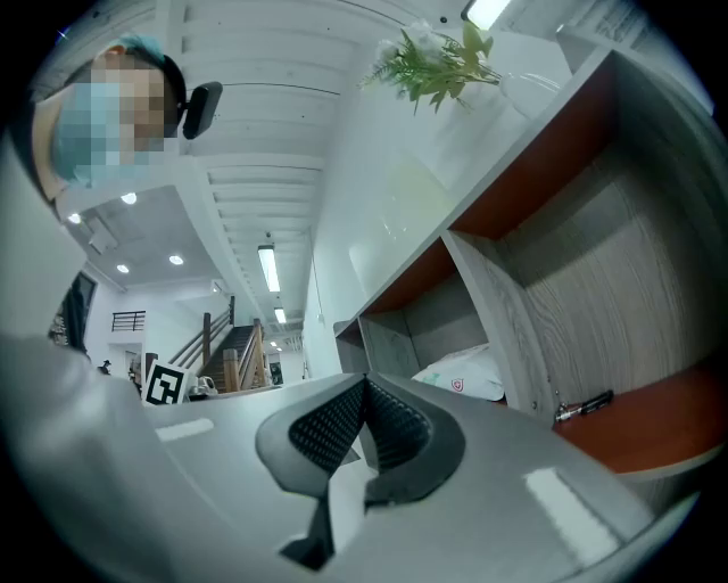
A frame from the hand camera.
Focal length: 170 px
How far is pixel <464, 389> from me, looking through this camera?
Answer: 18.1 centimeters.
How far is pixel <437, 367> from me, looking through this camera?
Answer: 23.9 centimeters.
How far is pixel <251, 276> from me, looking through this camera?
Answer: 278.6 centimeters.
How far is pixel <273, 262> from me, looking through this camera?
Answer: 208.6 centimeters.
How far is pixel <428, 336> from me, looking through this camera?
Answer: 38.9 centimeters.
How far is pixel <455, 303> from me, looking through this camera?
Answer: 31.7 centimeters.
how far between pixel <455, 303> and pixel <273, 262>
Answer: 229.5 centimeters.
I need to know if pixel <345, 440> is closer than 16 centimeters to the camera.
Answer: Yes.
